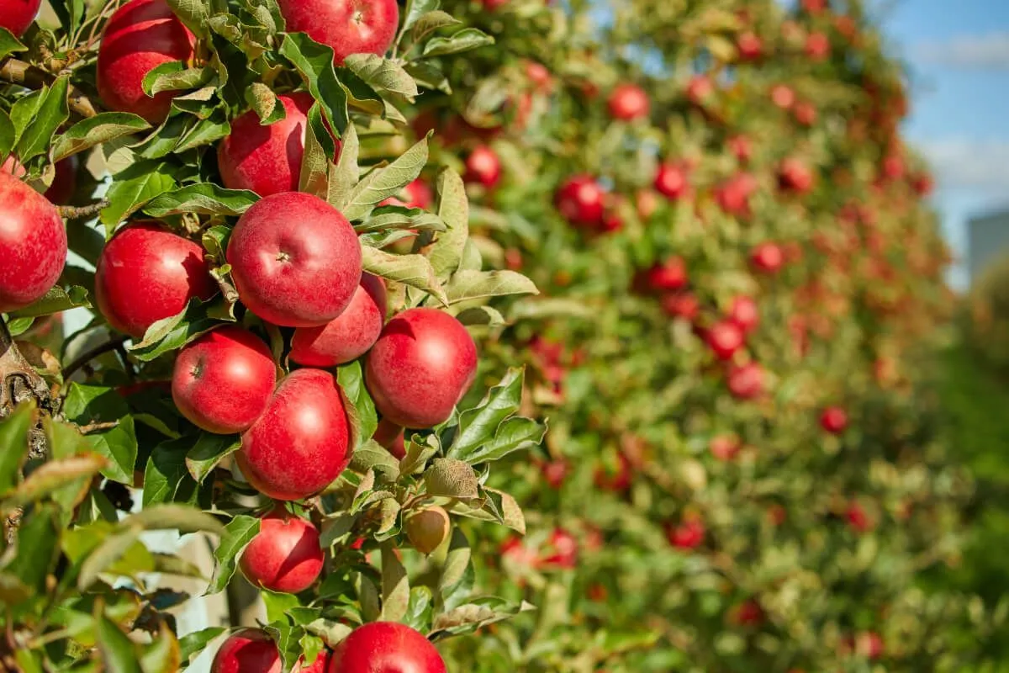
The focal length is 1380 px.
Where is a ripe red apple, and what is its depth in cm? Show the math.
Location: (294, 259)
Endpoints: (254, 204), (336, 316)
Size in the image = √((336 − 254)² + (316 − 204)²) = 139 px
True size ≈ 7.3 cm
Distance = focal length × true size ÷ size in the image = 1380 × 7.3 ÷ 139 = 72.5 cm
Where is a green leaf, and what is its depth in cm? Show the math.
Location: (202, 201)
Endpoints: (143, 207), (258, 198)
Size in the image = √((258 − 143)² + (207 − 198)²) = 115 px
True size ≈ 6.3 cm
Distance = focal length × true size ÷ size in the image = 1380 × 6.3 ÷ 115 = 75.6 cm
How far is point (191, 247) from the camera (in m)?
0.774
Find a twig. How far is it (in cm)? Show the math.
Location: (92, 355)
Endpoints: (62, 373), (124, 336)
Size in the image = √((124 − 62)² + (373 − 336)²) = 72 px
True size ≈ 4.4 cm
Distance = focal length × true size ÷ size in the image = 1380 × 4.4 ÷ 72 = 84.3 cm
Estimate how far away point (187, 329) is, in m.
0.756
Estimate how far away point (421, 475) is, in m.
0.814
